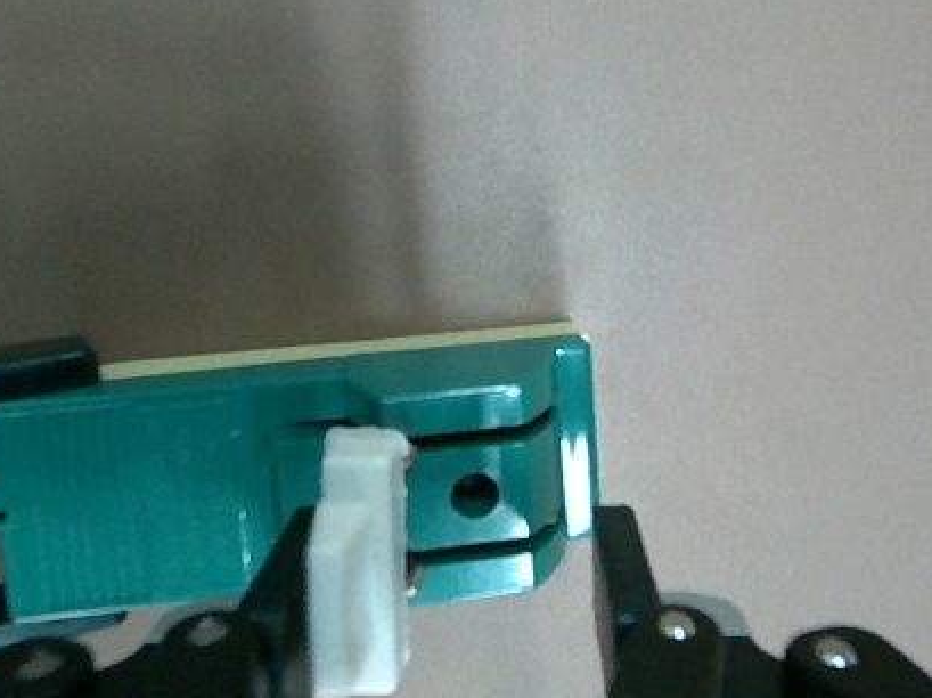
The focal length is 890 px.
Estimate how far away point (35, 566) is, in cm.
16.8
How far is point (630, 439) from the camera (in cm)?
21.6
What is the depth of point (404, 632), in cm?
14.5
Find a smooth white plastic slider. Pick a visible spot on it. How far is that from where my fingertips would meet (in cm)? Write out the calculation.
Where the fingertips would meet: at (462, 566), depth ≈ 16.4 cm
Smooth white plastic slider: at (361, 525), depth ≈ 13.8 cm
Ahead = object depth - fingertip depth = 13.8 - 16.4 = -2.6 cm
Right of the fingertips ≈ -1.4 cm
Down from the fingertips ≈ -1.6 cm
Total distance = √(ahead² + right² + down²) = √((-2.6)² + (-1.4)² + (-1.6)²) = 3.4 cm
